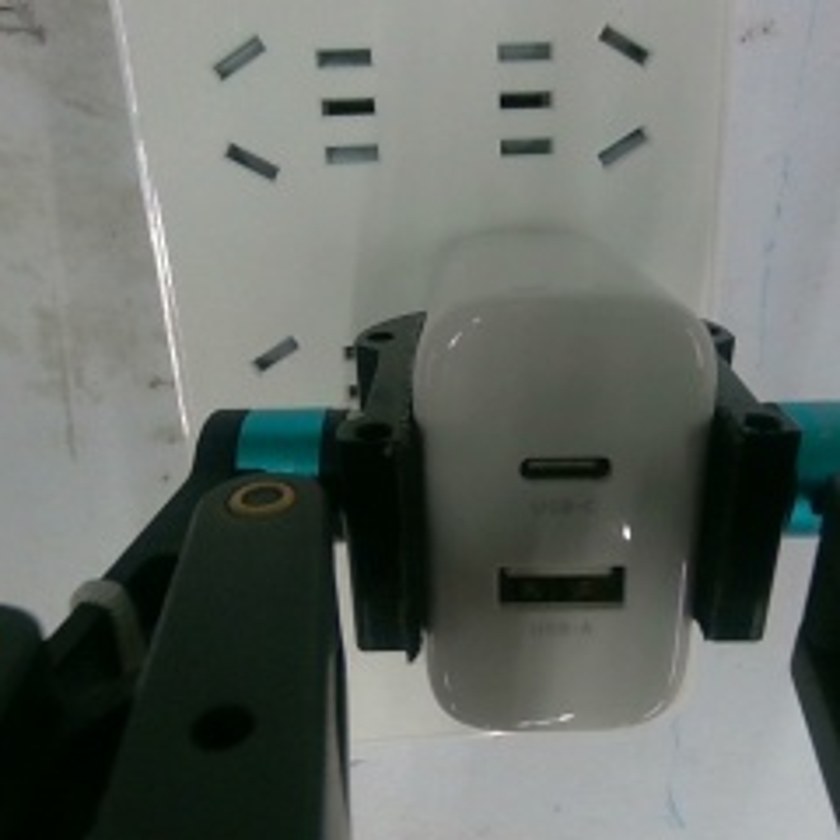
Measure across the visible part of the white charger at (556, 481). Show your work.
Actual size ≈ 2.8 cm
Edge pixels: (428, 481), (701, 481)
Size in the image = 701 - 428 = 273 px
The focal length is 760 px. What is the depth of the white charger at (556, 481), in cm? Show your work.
Distance from the camera = focal length * actual size / size in the image = 760 * 2.8 / 273 = 7.8 cm
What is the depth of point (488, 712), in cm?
8.7
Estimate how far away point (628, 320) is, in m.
0.074
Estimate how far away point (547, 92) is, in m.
0.108
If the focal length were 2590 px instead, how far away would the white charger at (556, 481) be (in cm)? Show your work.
Distance from the camera = focal length * actual size / size in the image = 2590 * 2.8 / 273 = 26.6 cm
